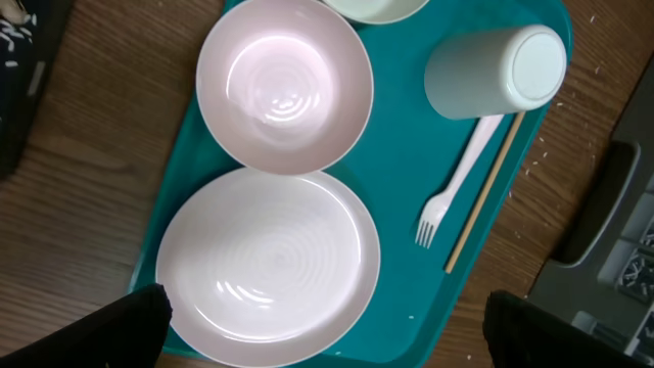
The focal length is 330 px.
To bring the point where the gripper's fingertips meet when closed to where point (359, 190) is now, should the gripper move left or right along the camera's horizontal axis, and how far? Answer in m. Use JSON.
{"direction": "right", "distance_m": 0.029}

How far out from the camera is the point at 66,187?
0.24 metres

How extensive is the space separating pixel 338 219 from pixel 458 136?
14.1 cm

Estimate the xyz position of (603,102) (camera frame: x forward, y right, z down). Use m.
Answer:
(0.363, 0.304, -0.091)

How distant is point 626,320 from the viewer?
1.024 ft

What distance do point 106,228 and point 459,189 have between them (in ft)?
1.03

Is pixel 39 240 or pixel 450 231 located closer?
pixel 39 240

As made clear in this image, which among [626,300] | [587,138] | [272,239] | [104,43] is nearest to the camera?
[104,43]

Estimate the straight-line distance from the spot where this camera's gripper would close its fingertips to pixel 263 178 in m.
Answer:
0.18

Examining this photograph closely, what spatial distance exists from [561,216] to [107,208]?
1.515ft

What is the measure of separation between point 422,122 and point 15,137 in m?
0.31

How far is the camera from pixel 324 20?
0.22 meters

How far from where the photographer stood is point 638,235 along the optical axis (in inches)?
12.92

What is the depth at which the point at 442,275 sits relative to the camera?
1.157 feet

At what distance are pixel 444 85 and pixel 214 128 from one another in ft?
0.61

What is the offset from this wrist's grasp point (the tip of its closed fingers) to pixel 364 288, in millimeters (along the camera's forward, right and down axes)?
(214, 35, 63)

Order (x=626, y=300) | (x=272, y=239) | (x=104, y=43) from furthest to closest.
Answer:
1. (x=626, y=300)
2. (x=272, y=239)
3. (x=104, y=43)

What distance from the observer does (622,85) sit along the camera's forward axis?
1.197 feet

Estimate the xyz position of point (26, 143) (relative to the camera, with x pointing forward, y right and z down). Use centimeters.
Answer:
(23.0, -21.2, -2.9)

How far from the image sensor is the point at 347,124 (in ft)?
0.82

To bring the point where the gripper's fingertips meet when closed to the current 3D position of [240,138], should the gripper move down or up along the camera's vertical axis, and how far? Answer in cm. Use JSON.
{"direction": "up", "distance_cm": 6.8}

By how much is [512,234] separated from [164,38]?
0.39 metres

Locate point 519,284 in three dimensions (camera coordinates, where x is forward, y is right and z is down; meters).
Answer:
(0.391, 0.227, 0.118)

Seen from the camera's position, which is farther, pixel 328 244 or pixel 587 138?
pixel 587 138

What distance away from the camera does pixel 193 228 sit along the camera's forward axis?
0.26m

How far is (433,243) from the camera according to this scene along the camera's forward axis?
0.34m
